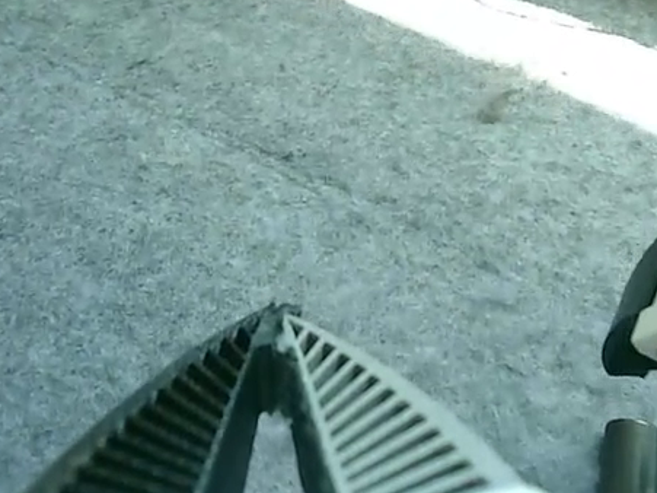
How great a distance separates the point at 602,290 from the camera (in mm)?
253

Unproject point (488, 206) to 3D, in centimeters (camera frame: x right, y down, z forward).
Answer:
(6.6, -1.7, 27.1)

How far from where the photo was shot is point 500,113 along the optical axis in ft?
0.978

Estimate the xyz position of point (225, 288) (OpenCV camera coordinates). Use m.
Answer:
(-0.039, 0.015, 0.245)

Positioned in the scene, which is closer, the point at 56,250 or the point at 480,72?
the point at 56,250

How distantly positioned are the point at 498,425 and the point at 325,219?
0.325ft

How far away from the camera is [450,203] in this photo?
0.888ft

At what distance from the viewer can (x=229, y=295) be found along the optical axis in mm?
243

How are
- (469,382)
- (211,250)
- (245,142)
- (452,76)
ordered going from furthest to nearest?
1. (452,76)
2. (245,142)
3. (211,250)
4. (469,382)

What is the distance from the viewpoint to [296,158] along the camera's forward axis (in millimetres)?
278

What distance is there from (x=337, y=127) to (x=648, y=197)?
5.29 inches

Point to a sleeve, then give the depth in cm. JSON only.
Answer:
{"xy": [631, 480], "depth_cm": 20.5}

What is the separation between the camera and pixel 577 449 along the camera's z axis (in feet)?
0.729

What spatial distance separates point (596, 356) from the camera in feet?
0.786

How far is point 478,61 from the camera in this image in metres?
0.315

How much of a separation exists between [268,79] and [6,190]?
0.400ft

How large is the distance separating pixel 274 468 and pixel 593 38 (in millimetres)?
257

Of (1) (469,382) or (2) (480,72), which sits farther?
(2) (480,72)
